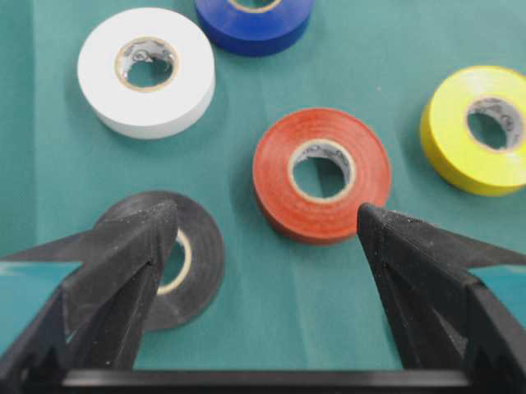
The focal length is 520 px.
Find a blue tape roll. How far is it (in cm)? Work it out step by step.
Pixel: (255, 32)
Endpoints: (202, 27), (305, 27)
Size in pixels = 305 - 202 = 103 px
Physical size: about 6.2 cm
Distance from the camera = focal length * physical size / size in pixels = 520 * 6.2 / 103 = 31.3 cm
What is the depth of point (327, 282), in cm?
28.1
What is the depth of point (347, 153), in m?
0.283
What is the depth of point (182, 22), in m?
0.301
